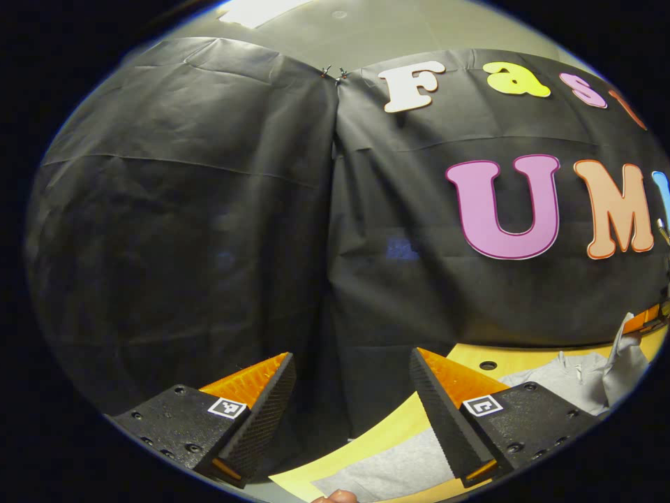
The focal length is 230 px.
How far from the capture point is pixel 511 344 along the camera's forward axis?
47.2cm

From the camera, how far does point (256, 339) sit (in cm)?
43.8

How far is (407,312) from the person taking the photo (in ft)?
2.159

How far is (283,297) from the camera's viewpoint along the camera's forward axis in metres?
0.530

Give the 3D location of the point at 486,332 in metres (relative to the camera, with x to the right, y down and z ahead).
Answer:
(0.464, 0.285, 0.535)

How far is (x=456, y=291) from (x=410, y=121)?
0.654 metres

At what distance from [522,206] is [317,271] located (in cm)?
63.0

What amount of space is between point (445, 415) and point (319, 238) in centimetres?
63.0

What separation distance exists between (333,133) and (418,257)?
23.75 inches

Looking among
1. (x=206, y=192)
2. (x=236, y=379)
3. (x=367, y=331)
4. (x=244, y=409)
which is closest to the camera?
(x=244, y=409)

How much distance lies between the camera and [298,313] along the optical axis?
57.0cm

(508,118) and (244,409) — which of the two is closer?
(244,409)

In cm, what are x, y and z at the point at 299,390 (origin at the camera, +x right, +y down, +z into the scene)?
(-11.3, 46.4, 53.5)

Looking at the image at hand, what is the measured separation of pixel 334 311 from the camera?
2.348 feet

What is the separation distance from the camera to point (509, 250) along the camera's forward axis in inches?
18.32

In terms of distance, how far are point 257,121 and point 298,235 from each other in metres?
0.377

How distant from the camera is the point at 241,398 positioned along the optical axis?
0.249ft

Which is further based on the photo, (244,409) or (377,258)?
(377,258)

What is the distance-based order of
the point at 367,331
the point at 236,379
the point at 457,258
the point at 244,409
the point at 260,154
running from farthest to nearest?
the point at 367,331 > the point at 457,258 > the point at 260,154 > the point at 236,379 > the point at 244,409

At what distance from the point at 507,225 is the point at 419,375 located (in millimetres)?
570

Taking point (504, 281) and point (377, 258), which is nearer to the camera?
point (504, 281)

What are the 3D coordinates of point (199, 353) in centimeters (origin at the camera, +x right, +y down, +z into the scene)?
(-26.7, 21.9, 33.0)

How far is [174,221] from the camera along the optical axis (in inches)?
12.96
